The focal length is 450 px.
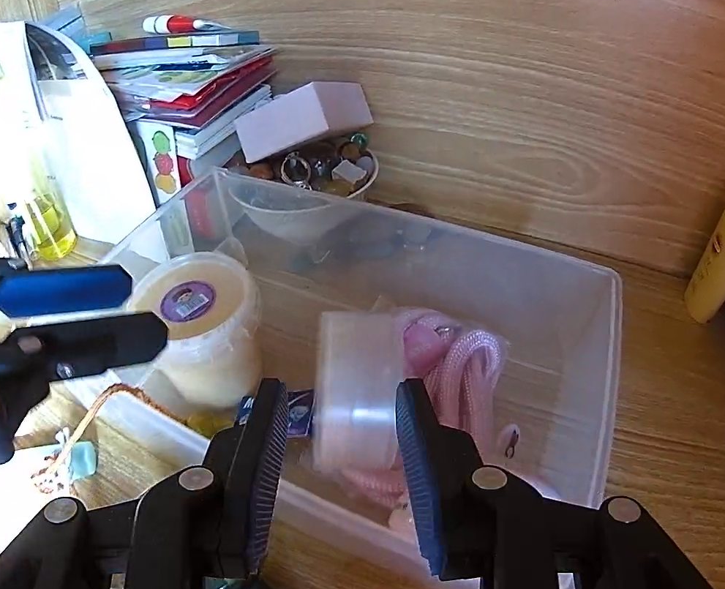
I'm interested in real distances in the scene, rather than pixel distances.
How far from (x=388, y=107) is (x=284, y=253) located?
134 mm

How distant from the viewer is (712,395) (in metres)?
0.227

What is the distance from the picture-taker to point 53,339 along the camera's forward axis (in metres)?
0.108

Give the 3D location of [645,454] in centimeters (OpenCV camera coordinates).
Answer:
(16.1, 9.0, 20.8)

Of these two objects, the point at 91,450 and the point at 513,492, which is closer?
the point at 513,492

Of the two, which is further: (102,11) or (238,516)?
(102,11)

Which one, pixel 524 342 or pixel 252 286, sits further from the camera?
pixel 524 342

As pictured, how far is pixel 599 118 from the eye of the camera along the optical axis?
260 millimetres

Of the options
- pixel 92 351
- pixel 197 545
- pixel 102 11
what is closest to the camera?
pixel 197 545

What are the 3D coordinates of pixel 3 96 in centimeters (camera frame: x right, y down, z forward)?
(-27.2, -15.0, 23.8)

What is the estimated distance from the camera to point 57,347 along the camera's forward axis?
0.108 m

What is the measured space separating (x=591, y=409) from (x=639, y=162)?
0.197 m

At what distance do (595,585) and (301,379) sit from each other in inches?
8.23

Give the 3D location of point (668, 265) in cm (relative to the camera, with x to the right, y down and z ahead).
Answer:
(24.8, -2.2, 30.4)

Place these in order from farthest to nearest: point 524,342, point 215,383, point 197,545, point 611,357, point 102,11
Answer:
point 102,11
point 524,342
point 215,383
point 611,357
point 197,545

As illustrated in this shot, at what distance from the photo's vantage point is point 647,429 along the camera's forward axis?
218 millimetres

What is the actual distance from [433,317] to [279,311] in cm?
10.2

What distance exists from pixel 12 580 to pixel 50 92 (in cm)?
34.4

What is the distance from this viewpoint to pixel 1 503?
0.603 feet

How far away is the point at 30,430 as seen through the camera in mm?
222

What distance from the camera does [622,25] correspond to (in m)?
0.211

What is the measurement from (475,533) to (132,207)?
1.041 feet

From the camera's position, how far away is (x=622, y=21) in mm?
209
